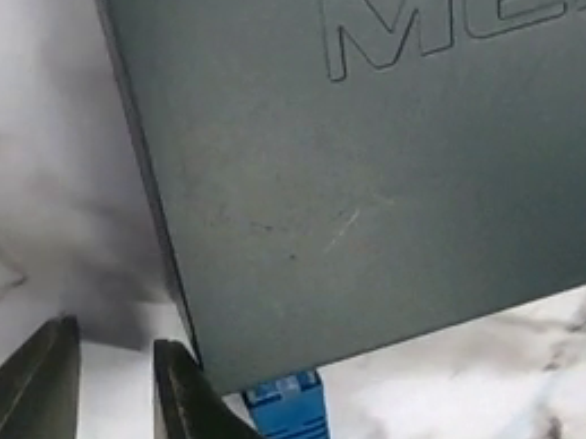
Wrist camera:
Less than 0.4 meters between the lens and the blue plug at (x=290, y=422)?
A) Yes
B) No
A
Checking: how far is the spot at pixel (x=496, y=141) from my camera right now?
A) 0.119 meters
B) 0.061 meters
A
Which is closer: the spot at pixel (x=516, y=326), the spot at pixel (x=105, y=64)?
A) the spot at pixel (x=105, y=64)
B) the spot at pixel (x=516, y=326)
A
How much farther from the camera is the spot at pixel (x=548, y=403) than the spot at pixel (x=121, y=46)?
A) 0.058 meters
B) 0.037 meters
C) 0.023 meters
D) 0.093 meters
D
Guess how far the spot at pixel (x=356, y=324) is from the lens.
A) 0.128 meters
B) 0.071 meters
A
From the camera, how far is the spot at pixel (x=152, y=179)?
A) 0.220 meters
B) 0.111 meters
B
